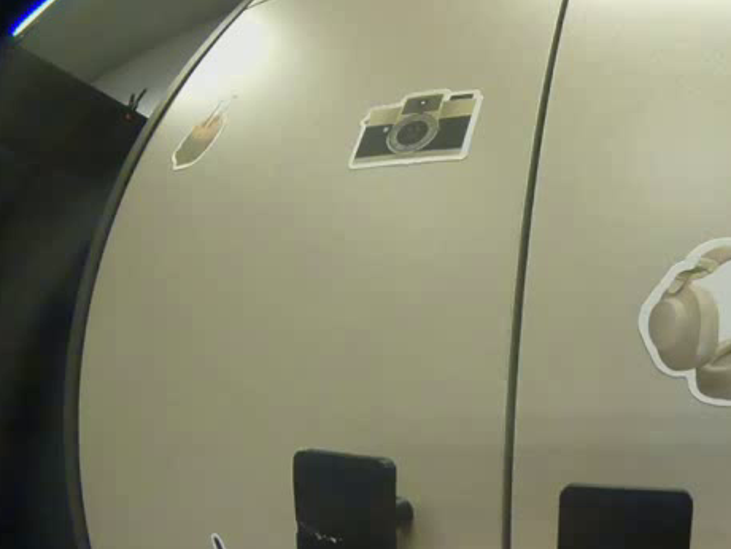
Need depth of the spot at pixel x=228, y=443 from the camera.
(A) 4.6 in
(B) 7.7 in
B
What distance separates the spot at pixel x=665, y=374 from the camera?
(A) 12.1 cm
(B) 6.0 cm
A
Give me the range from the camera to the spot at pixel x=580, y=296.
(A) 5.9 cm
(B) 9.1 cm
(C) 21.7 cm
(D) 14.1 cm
D
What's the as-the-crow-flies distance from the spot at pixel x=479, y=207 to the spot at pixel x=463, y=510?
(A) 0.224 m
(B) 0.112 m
B
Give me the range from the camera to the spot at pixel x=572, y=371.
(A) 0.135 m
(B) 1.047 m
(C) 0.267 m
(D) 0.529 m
A
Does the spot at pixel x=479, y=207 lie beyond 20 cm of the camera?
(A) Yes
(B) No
B
